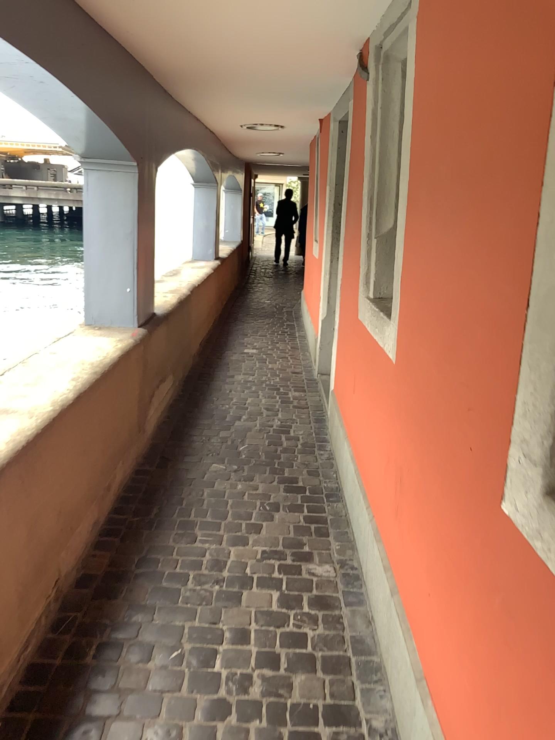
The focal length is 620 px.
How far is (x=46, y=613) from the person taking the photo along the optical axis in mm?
2031

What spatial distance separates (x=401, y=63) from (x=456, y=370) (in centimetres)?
133

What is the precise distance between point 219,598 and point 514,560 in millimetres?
1414

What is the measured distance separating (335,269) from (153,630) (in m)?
3.04

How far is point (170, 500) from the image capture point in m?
2.84

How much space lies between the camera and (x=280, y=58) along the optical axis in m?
2.85

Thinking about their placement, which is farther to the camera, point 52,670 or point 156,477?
point 156,477

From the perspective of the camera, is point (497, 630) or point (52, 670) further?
point (52, 670)

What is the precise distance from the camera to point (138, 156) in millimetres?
3330

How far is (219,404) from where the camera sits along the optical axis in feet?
13.7

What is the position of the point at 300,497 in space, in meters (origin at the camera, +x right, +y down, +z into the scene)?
(0.12, 0.64, 2.93)

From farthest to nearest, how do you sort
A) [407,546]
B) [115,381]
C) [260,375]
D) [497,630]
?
1. [260,375]
2. [115,381]
3. [407,546]
4. [497,630]

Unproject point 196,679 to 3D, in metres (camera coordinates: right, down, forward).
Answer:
(-0.23, 0.93, 1.81)

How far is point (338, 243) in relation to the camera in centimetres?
435

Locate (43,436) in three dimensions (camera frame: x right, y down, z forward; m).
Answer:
(-0.74, 0.24, 1.95)

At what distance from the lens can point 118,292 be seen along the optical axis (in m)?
3.39

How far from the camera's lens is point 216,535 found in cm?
257

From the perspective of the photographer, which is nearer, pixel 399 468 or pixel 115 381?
pixel 399 468

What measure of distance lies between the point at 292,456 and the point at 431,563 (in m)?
1.95

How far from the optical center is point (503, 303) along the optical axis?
1.06m

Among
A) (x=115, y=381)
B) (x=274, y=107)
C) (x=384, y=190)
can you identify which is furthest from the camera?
(x=274, y=107)

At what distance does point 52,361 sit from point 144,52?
141 centimetres

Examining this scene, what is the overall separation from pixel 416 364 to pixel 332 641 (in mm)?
966
